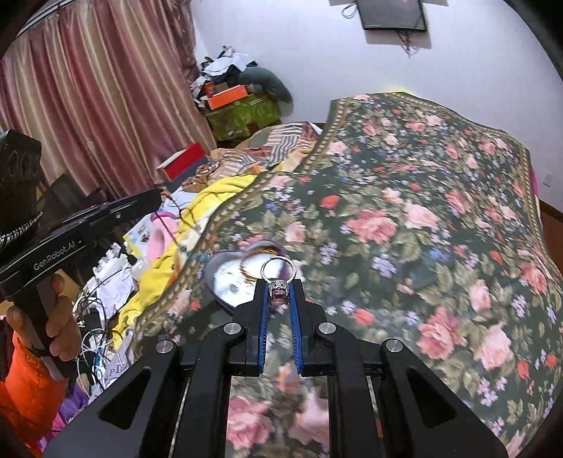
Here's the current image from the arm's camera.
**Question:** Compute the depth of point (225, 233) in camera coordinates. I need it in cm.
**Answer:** ~34.2 cm

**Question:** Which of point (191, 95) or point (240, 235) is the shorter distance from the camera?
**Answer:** Point (240, 235)

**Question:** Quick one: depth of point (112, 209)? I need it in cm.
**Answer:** ~11.5 cm

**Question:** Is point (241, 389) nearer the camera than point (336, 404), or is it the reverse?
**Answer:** Point (336, 404)

